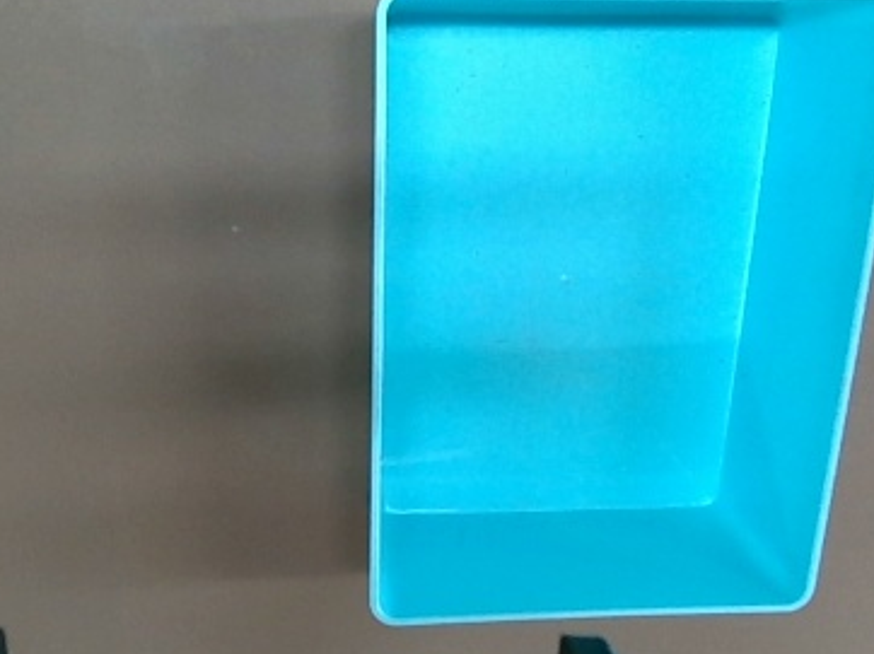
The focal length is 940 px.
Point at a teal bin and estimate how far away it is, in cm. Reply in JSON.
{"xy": [628, 177], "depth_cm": 53.0}
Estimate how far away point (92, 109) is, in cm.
50.2
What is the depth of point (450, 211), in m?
0.530
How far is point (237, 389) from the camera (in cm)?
55.5
